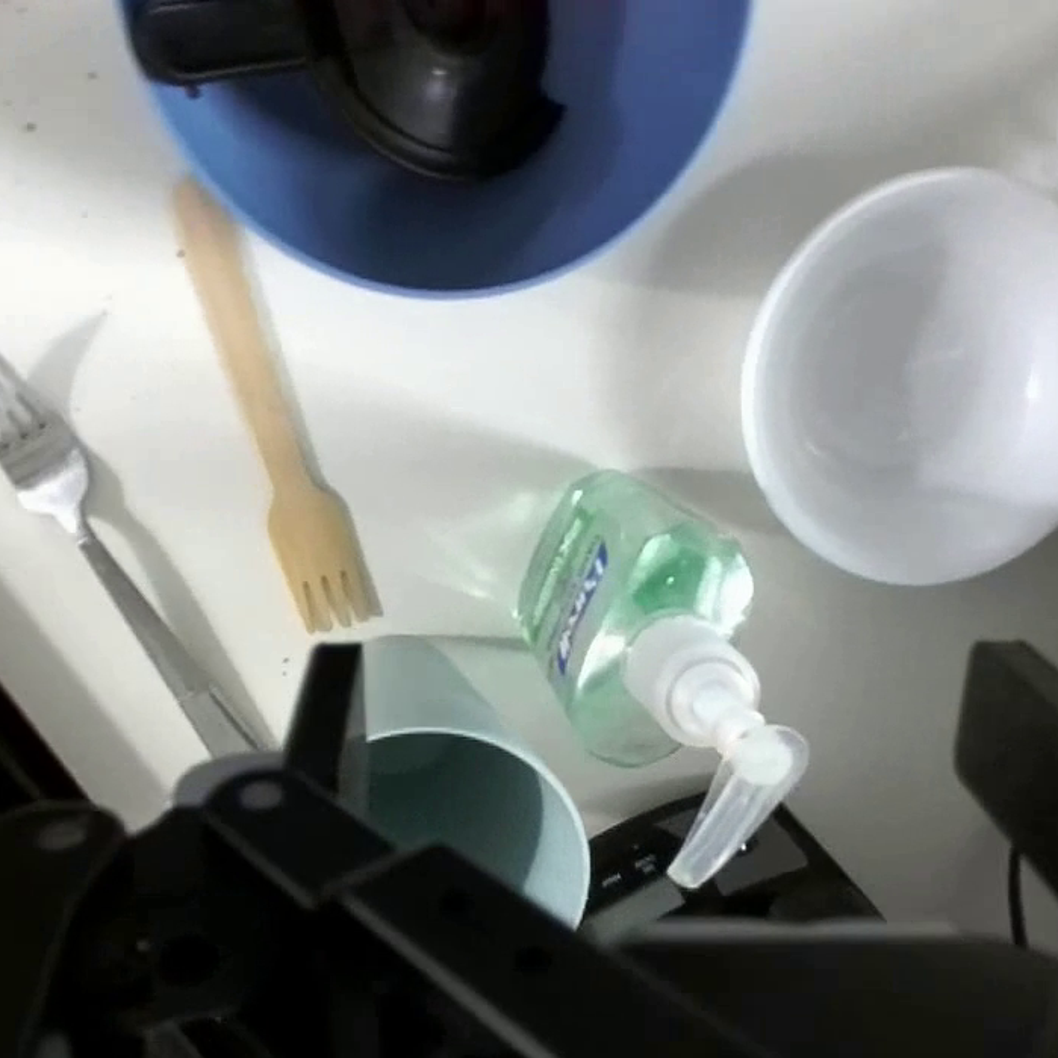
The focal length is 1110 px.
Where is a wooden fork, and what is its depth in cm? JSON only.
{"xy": [270, 410], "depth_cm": 37.8}
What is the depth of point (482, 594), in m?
0.404
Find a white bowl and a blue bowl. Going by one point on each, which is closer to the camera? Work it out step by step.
White bowl: pixel (936, 379), depth ≈ 40.1 cm
Blue bowl: pixel (451, 229), depth ≈ 34.4 cm
Comparison: 34.4 < 40.1
Answer: blue bowl
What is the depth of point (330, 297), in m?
0.372
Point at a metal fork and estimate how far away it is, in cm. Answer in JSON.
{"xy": [49, 477], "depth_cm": 37.2}
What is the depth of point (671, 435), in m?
0.398
